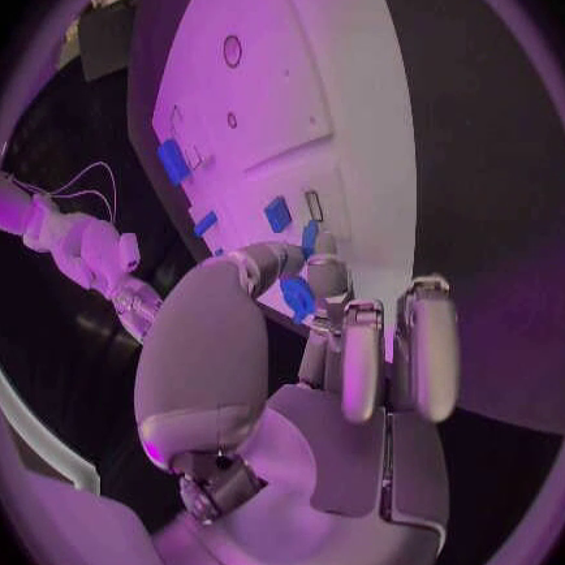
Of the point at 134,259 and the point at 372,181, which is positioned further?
the point at 134,259

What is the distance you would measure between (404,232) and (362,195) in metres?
0.038

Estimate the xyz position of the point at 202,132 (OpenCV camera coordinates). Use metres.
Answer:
(-0.095, -0.140, 0.165)

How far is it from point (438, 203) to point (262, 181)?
152 millimetres

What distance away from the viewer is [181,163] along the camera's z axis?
9.26 inches

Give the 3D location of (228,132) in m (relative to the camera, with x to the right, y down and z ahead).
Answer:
(-0.055, -0.119, 0.145)

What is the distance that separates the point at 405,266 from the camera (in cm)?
12.0

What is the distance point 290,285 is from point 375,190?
15.0 centimetres

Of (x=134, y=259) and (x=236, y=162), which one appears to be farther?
(x=134, y=259)

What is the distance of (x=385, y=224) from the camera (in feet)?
0.371

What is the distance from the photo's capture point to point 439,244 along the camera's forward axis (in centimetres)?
9.1

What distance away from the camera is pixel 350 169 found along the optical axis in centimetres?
10.7

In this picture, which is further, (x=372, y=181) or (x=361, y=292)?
(x=361, y=292)

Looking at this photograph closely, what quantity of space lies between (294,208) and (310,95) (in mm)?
80

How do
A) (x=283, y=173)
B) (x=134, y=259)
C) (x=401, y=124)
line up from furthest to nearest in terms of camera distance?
(x=134, y=259) → (x=283, y=173) → (x=401, y=124)

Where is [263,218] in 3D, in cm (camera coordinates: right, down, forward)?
(-2.2, -6.0, 19.7)

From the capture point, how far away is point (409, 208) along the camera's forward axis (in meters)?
0.094

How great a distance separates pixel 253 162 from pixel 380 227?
12.2cm

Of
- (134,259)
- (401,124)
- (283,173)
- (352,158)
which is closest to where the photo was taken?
(401,124)

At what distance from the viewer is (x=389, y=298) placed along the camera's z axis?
0.491ft

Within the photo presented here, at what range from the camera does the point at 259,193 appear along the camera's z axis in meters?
0.178

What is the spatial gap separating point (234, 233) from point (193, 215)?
5.58 inches

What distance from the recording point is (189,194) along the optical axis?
1.001 ft
